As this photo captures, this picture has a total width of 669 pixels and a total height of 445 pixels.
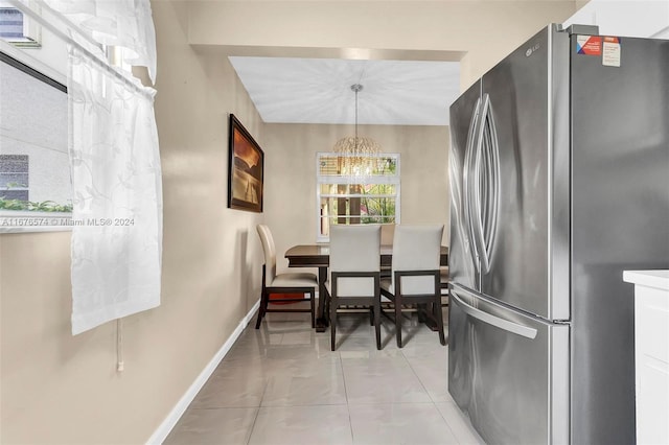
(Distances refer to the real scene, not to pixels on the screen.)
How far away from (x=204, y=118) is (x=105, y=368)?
1.70m

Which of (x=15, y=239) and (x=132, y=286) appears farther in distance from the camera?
(x=132, y=286)

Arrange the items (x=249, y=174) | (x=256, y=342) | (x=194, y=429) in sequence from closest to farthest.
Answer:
1. (x=194, y=429)
2. (x=256, y=342)
3. (x=249, y=174)

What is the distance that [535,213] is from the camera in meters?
1.27

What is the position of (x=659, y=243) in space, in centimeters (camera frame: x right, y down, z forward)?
(121, 8, 125)

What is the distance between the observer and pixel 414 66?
318 centimetres

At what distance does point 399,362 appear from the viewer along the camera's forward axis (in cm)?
265

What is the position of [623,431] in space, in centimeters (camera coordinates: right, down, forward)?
(109, 79, 126)

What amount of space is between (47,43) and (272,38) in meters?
1.45

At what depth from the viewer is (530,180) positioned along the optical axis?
1.30 meters

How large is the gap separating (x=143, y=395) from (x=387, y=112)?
4.06 m

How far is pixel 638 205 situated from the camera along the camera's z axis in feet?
4.08

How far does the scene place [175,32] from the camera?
75.9 inches

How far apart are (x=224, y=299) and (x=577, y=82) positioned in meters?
2.72

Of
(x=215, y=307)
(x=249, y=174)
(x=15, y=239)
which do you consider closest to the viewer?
(x=15, y=239)

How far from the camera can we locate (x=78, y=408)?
3.74 ft

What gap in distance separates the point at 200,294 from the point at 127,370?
34.7 inches

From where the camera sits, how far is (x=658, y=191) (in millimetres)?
1242

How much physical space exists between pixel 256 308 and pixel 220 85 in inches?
104

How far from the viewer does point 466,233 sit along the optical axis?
1.75m

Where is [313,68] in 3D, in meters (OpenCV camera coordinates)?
(-0.21, -1.48, 3.21)

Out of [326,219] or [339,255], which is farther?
[326,219]

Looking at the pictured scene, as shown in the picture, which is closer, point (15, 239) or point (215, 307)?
point (15, 239)
